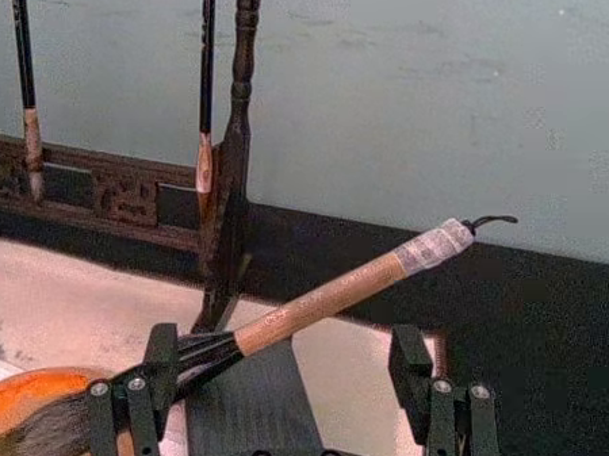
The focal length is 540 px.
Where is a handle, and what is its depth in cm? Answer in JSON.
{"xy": [443, 242], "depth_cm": 23.2}
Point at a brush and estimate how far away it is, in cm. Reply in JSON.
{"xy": [52, 436], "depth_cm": 24.7}
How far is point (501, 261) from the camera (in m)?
0.459
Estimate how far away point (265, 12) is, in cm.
46.7
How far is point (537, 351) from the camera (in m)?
0.361
